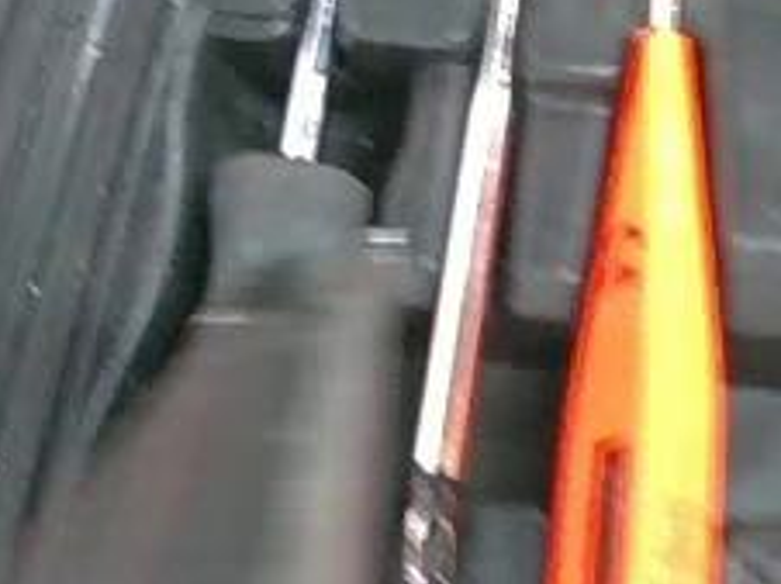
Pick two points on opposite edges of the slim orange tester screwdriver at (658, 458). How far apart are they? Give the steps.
Actual size ≈ 1.8 cm
Opposite edges: (559, 453), (728, 463)
Apparent size = √((728 - 559)² + (463 - 453)²) = 169 px
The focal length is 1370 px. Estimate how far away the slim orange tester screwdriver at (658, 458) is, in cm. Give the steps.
Depth = focal length · actual size / apparent size = 1370 · 1.8 / 169 = 14.6 cm
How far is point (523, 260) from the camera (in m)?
0.158
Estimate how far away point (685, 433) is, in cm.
14.1
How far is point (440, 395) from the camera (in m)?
0.148
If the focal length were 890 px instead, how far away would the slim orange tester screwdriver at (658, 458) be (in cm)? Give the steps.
Depth = focal length · actual size / apparent size = 890 · 1.8 / 169 = 9.5 cm
